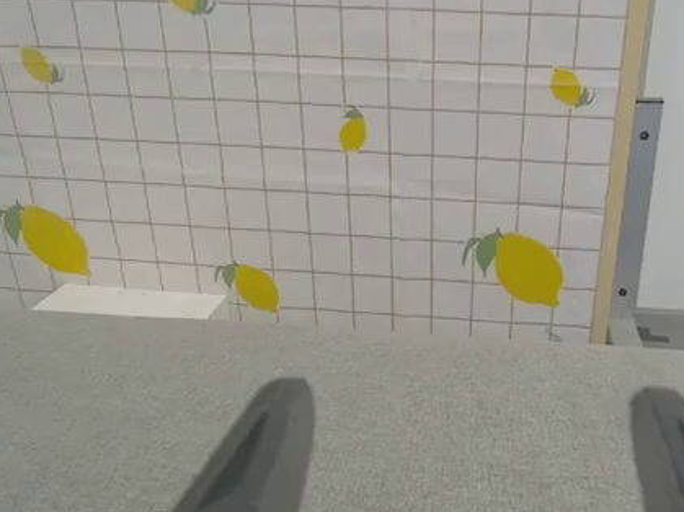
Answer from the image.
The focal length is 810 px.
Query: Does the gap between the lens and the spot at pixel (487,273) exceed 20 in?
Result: Yes
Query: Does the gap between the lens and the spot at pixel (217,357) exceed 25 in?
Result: No
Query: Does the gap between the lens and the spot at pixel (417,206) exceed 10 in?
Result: Yes
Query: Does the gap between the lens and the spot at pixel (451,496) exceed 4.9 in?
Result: Yes
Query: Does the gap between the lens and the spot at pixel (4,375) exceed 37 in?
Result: No
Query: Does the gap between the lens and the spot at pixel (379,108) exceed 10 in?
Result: Yes
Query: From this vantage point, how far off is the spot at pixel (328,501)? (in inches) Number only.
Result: 11.7
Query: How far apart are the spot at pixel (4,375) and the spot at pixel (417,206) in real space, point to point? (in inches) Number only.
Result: 20.3
